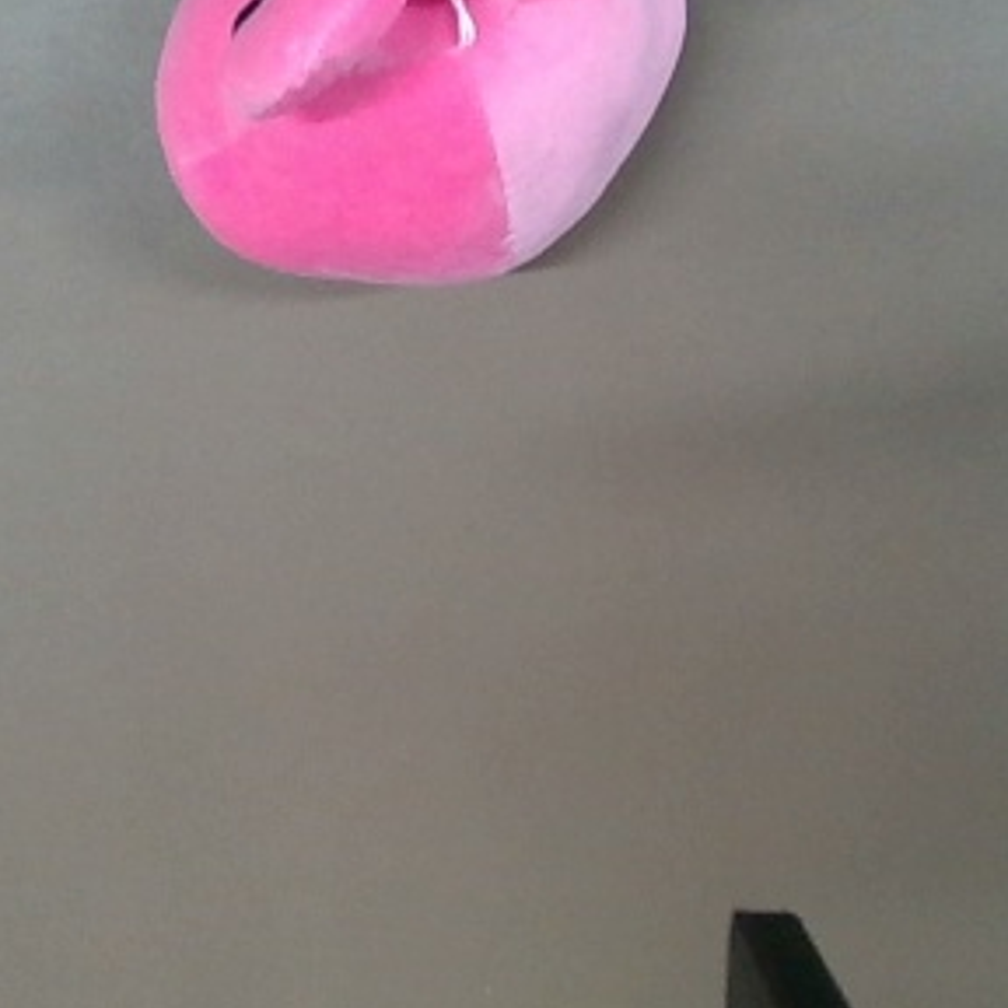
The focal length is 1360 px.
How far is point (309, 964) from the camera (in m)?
0.634
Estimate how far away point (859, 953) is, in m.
0.620
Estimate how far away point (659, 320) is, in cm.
55.0
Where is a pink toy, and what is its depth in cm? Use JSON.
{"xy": [425, 47], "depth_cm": 37.1}
